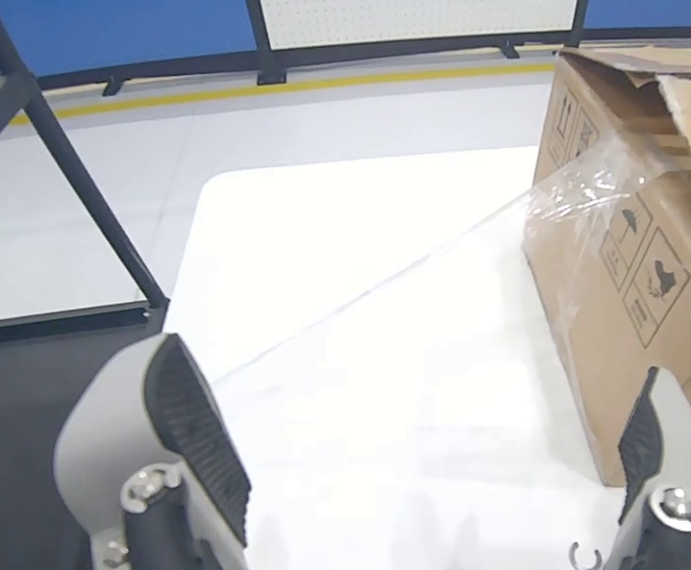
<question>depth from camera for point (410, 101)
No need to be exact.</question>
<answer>approx. 213 cm</answer>
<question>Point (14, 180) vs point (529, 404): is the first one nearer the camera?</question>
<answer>nope</answer>
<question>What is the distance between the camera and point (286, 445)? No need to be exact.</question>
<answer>approx. 31 cm</answer>
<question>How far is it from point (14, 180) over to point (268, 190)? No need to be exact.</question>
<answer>approx. 187 cm</answer>
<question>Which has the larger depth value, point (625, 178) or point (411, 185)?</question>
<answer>point (411, 185)</answer>
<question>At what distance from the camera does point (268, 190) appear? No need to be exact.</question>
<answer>approx. 52 cm</answer>
